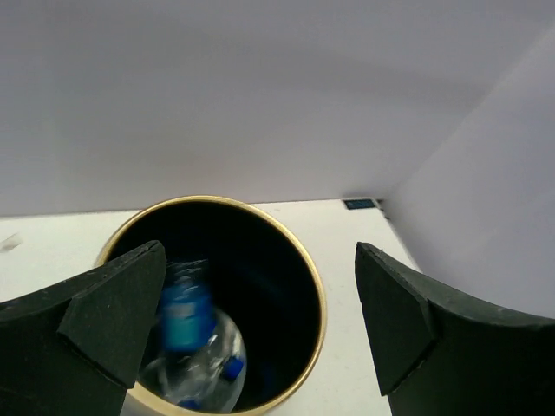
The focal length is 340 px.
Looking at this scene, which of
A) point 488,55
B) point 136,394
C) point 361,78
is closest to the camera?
point 136,394

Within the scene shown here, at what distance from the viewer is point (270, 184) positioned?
749mm

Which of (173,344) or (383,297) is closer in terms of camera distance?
(383,297)

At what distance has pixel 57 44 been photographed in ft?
1.280

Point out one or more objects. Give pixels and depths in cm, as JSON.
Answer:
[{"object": "blue label", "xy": [185, 315], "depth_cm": 42.6}]

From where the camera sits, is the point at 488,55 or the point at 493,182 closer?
the point at 488,55

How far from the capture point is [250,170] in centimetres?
68.8

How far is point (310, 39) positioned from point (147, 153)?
312 mm

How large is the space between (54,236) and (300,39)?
506mm

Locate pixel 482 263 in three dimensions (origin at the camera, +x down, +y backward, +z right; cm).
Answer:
(12.0, -77.1, 48.4)

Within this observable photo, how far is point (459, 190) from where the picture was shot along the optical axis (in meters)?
0.815

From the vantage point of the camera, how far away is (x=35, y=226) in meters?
0.565

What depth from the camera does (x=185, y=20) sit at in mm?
416

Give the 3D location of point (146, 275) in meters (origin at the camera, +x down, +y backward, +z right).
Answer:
(0.024, -0.126, -0.046)

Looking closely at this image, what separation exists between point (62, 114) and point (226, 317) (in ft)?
1.222

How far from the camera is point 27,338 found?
0.066 meters

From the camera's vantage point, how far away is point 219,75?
494mm

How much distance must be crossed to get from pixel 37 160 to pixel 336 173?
585 mm
